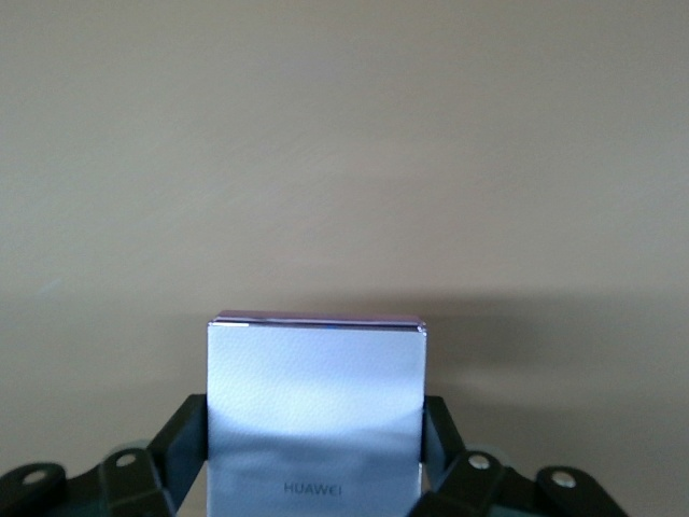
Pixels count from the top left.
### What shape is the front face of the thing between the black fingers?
Roughly square

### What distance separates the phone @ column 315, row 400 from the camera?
13.7 cm.

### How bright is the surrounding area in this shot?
Rather dim, with soft shadows

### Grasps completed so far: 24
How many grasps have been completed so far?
So far, 24 grasps have been completed.

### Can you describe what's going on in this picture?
Two black gripper fingers are on either side of a pale, boxy object with a textured face and a shiny upper edge. Behind it is a plain beige-grey surface with a soft shadow to the right.

